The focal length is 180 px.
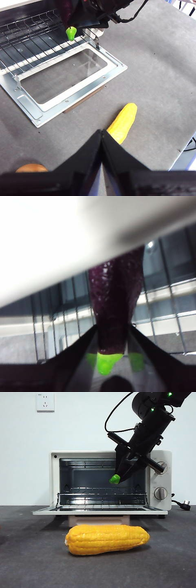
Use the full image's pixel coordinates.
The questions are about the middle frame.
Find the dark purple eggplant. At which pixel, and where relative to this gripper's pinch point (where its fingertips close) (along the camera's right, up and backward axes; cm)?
(114, 306), offset (-0.1, 1.8, 2.1)

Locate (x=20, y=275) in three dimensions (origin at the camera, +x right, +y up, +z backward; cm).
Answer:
(-4.1, 1.0, -10.3)

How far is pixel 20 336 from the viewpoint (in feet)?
1.48

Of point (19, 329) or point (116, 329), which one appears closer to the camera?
point (116, 329)

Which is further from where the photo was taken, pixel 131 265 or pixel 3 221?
pixel 131 265

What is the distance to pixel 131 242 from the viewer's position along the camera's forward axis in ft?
0.26

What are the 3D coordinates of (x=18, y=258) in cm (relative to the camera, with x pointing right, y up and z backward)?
(-3.6, 1.6, -8.9)

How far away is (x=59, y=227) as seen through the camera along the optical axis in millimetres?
71

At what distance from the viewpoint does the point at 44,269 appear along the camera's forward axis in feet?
0.32

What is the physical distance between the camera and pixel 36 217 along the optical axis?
68 millimetres

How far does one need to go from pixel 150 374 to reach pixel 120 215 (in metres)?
0.07

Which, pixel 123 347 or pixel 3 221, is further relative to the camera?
pixel 123 347

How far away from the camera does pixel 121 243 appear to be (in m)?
0.08

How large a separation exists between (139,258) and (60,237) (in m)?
0.05

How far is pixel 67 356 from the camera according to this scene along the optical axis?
8.7 cm

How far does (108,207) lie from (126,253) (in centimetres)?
4.1

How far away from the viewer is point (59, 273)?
100 mm
